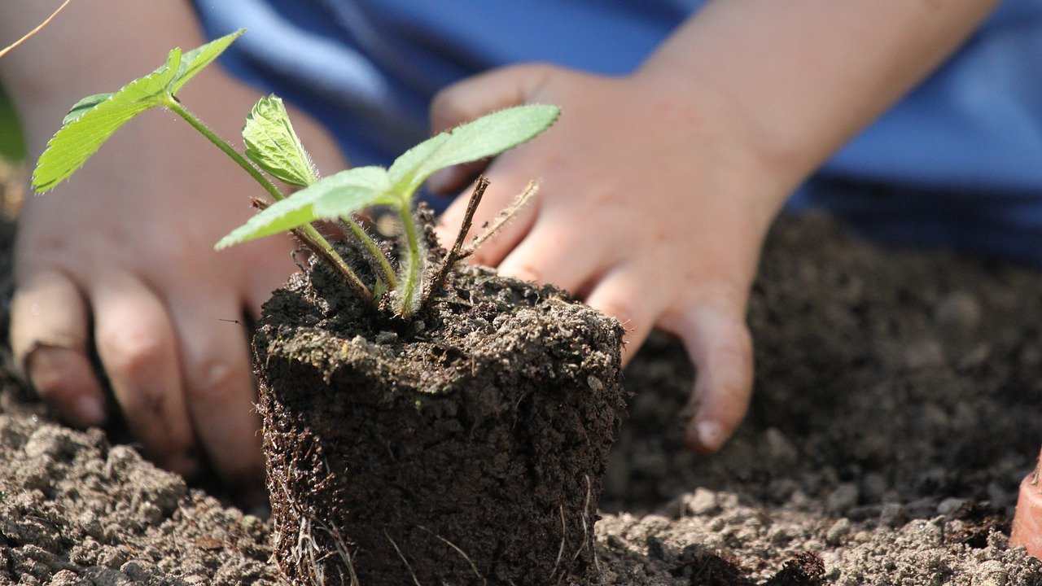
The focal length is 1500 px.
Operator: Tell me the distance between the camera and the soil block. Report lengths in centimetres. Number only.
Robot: 28
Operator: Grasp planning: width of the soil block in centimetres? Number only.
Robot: 7
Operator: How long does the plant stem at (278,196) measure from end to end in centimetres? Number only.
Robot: 6
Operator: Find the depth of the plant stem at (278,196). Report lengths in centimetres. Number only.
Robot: 30
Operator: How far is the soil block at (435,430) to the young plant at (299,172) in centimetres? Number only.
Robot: 6
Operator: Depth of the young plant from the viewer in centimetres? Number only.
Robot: 30
